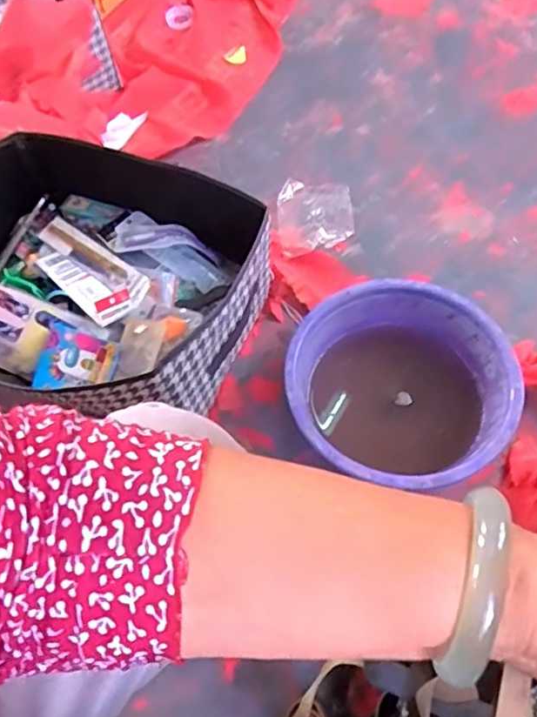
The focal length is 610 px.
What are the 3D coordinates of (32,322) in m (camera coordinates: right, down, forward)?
(-0.327, -0.050, 0.857)

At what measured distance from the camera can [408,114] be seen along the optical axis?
3.837 feet

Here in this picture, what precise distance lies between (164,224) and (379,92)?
0.569m

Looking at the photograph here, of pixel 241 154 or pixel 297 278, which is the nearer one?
pixel 297 278

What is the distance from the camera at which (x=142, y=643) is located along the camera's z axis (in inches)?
9.30

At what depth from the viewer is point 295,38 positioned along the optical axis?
4.210ft

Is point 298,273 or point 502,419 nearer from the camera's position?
point 502,419

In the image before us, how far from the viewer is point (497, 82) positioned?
1.227 m

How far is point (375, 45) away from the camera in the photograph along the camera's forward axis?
1.300m

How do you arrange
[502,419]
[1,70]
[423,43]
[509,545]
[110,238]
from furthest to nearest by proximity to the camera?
1. [423,43]
2. [1,70]
3. [110,238]
4. [502,419]
5. [509,545]

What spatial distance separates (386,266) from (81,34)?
658mm

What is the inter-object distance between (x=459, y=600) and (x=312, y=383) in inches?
25.51

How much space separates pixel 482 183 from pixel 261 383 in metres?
0.552

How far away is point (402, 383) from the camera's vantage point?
85.7cm

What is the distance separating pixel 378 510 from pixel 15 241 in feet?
2.881

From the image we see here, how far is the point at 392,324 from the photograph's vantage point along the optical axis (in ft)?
2.764

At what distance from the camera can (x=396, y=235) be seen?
1.028 meters

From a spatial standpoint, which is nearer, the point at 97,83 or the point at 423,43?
the point at 97,83

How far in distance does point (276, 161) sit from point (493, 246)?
41.1 centimetres

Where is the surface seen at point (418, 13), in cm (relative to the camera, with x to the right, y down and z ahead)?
(32.6, -75.1, 134.3)

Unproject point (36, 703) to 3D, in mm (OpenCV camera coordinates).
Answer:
(-124, 185, 325)

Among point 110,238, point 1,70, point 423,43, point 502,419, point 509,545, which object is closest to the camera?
point 509,545

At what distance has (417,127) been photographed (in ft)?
3.778
